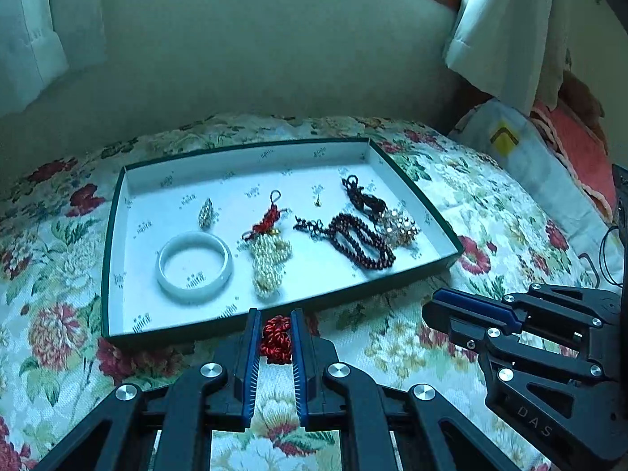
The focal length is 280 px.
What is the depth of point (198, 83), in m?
0.437
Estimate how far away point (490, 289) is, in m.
0.246
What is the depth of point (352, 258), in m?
0.255
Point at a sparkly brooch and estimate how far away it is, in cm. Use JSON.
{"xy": [399, 227], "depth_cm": 27.0}
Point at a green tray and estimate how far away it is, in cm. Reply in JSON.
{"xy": [187, 330], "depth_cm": 17.7}
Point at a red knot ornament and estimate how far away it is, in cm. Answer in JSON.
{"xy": [276, 344], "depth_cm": 11.8}
